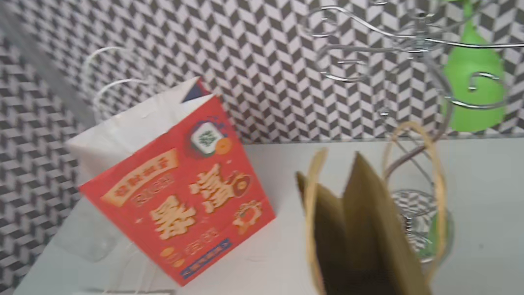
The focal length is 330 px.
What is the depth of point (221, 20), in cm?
56.8
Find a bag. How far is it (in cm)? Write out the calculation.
Location: (180, 193)
Endpoints: (131, 108), (211, 264)
Span in pixels = sqrt((211 - 131)^2 + (264 - 108)^2) = 175 px
True span: about 28.1 cm
Distance from the camera = focal length * true span / span in pixels = 330 * 28.1 / 175 = 53.0 cm
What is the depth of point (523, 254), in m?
0.509
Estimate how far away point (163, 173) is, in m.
0.478
